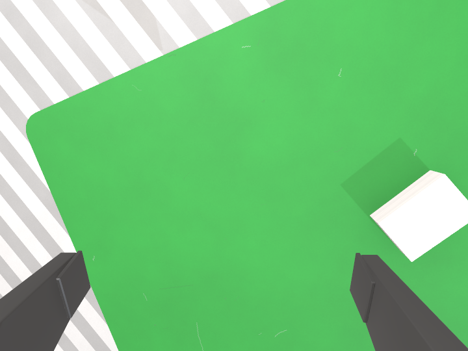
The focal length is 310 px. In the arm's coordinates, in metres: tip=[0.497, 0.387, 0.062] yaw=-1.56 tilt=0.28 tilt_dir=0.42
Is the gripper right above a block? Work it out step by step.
Block: at (423, 214)
Where the gripper would land: (246, 205)
Error right in the picture ≈ 0.105 m
Error up in the picture ≈ 0.003 m
Picture right, in the arm's axes = (cos(yaw), sin(yaw)) = (cos(-1.56), sin(-1.56)) = (0.011, -1.000)
Picture up, in the arm's axes = (-sin(yaw), cos(yaw)) = (1.000, 0.011)
Move = error right * picture right + error up * picture up = 0.105 * (0.011, -1.000) + 0.003 * (1.000, 0.011) = (0.004, -0.105) m
Target = tip + move = (0.497, 0.387) + (0.004, -0.105) = (0.501, 0.282) m
Distance to move = sqrt(0.004^2 + (-0.105)^2) = 0.105 m
Lined up (within 0.02 m)? 0.105 >= 0.02, so no
